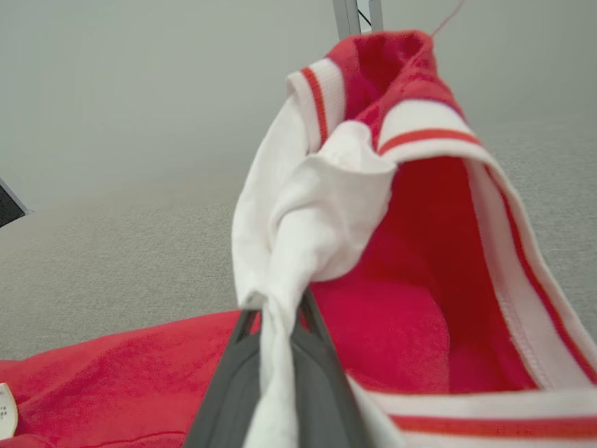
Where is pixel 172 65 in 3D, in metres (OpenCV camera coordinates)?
(-0.237, -0.295, 0.652)

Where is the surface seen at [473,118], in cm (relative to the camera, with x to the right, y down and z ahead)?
(29.8, -17.9, 62.3)

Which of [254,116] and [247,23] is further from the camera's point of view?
[254,116]

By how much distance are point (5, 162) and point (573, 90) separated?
4.108 feet

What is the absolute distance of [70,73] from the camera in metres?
0.69

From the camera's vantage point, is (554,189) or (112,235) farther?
(112,235)

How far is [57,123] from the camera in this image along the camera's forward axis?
2.517 ft

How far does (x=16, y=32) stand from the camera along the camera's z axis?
25.96 inches

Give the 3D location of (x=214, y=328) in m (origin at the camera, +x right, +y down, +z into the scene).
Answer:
(-0.049, 0.061, 0.192)

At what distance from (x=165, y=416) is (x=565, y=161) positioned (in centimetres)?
31.9

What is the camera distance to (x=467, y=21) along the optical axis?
0.55m

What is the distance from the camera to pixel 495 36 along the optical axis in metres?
0.55

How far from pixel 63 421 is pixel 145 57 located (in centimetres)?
66.1

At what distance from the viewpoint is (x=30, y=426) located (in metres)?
0.16

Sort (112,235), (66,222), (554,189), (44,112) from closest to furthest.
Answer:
1. (554,189)
2. (112,235)
3. (66,222)
4. (44,112)

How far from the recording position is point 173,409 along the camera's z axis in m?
0.16

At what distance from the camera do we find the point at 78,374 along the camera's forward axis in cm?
17.8

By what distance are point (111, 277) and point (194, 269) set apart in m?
0.09

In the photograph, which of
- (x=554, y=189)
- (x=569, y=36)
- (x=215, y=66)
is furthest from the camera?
(x=215, y=66)

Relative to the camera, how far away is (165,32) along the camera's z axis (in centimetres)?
62.2

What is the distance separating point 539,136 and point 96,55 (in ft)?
2.42

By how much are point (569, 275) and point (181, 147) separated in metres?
0.72

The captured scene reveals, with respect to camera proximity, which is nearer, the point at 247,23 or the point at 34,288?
the point at 34,288
